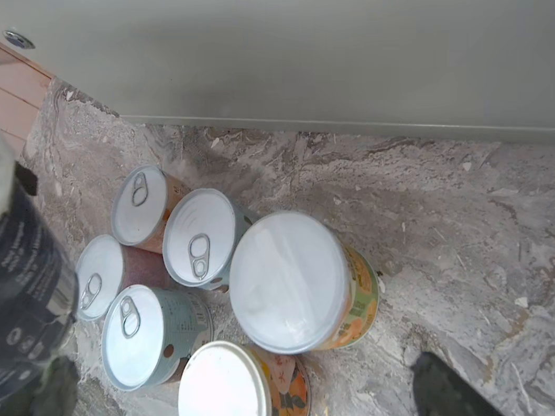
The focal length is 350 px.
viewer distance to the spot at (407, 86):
22 centimetres
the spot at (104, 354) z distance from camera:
30 centimetres
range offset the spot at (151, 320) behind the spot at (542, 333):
6 centimetres
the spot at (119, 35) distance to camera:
25 centimetres
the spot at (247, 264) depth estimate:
23 centimetres
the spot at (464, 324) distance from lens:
24 centimetres
